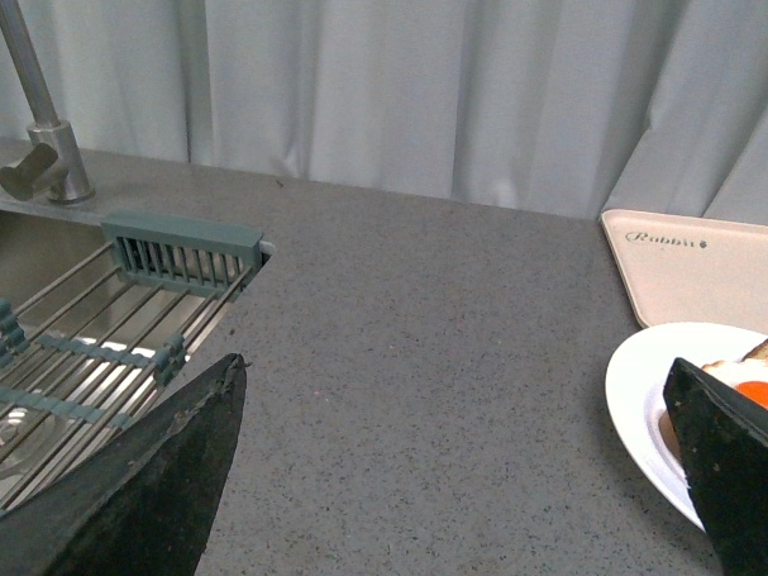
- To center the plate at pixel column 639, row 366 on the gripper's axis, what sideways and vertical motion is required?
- Go 17.7 cm to the right and 19.3 cm down.
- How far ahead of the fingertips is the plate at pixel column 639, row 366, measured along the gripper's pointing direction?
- 23.3 cm from the fingertips.
